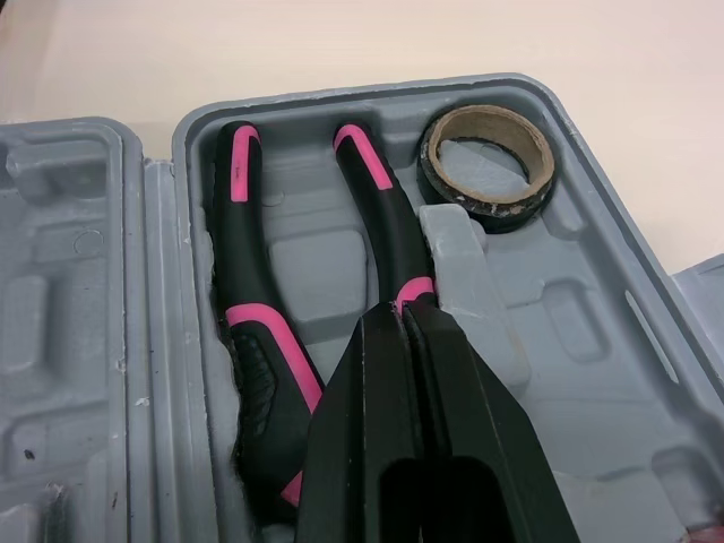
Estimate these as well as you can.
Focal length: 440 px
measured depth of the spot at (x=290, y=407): 9.1 centimeters
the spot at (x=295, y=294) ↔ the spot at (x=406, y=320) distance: 3.7 centimeters
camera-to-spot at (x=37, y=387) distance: 10.4 centimeters
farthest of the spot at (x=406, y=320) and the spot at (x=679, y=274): the spot at (x=679, y=274)
